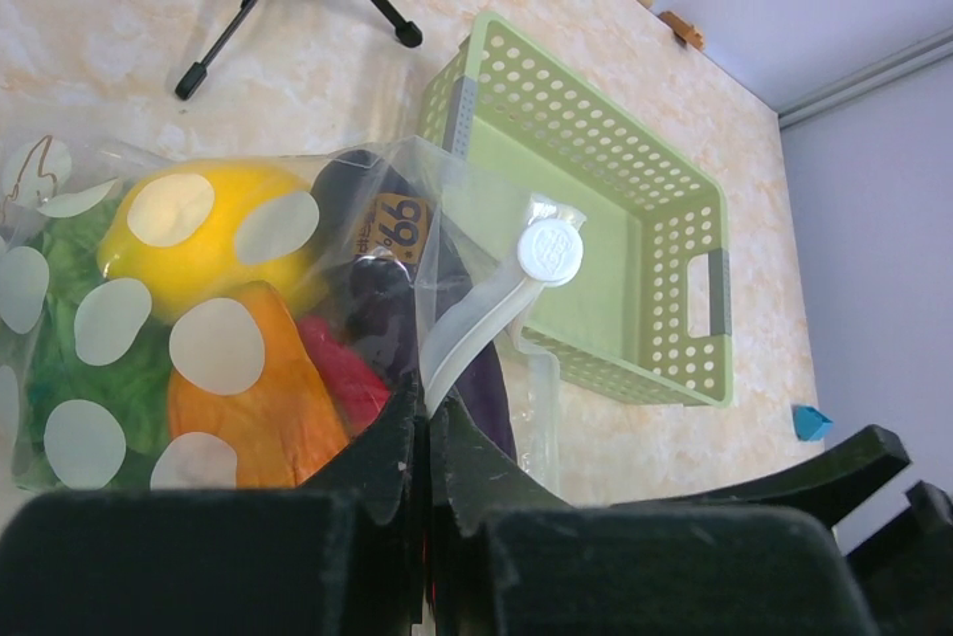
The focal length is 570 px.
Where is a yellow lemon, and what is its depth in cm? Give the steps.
Location: (212, 228)
Endpoints: (98, 252), (315, 226)
Size in the image = √((315 − 98)² + (252 − 226)²) = 219 px
Actual size ≈ 6.8 cm
Depth = focal length × actual size ÷ size in the image = 570 × 6.8 ÷ 219 = 17.7 cm
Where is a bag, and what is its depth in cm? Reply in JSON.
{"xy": [220, 297], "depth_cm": 16.4}
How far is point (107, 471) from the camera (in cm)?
16.3
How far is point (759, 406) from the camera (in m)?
0.647
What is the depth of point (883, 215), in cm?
76.0
